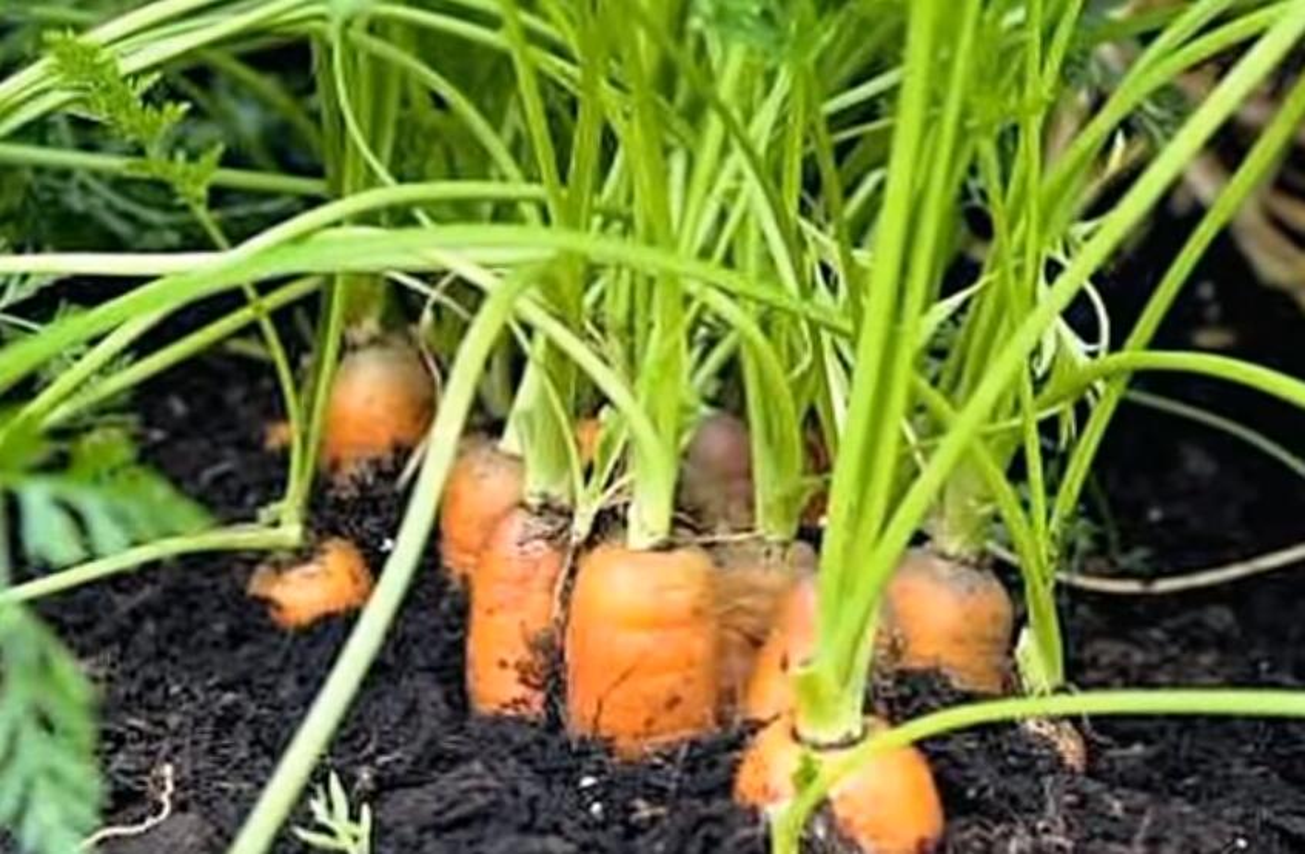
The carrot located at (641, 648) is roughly 3.5 centimetres across.
